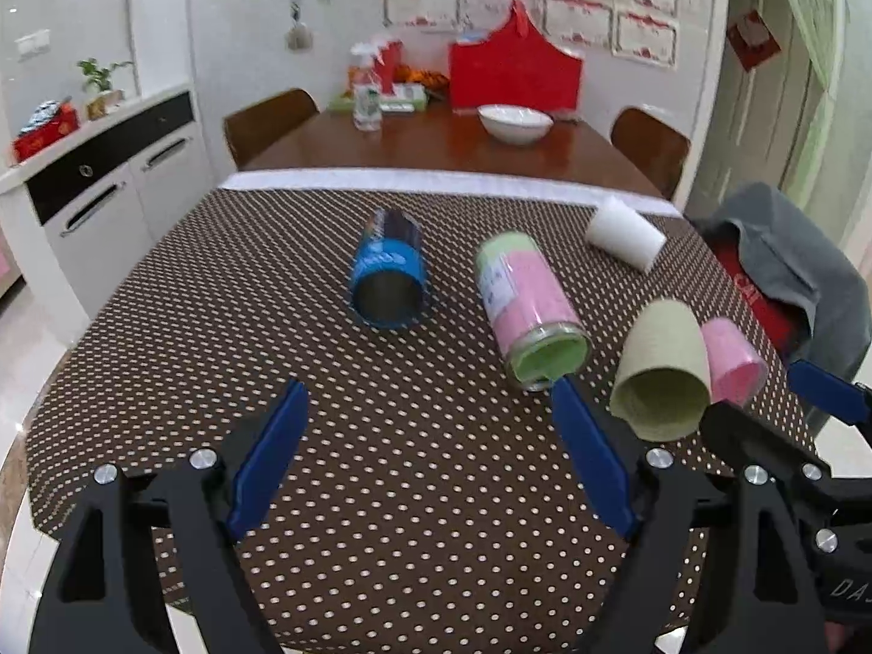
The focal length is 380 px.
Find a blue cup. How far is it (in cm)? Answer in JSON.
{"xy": [387, 271], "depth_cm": 30.3}
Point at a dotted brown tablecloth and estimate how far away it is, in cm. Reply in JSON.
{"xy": [426, 516], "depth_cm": 20.6}
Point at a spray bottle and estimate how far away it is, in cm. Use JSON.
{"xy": [366, 101], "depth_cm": 80.2}
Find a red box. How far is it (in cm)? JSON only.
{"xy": [514, 68], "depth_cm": 97.8}
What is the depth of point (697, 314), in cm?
35.0
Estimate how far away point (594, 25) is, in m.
1.002
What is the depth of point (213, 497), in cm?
6.1
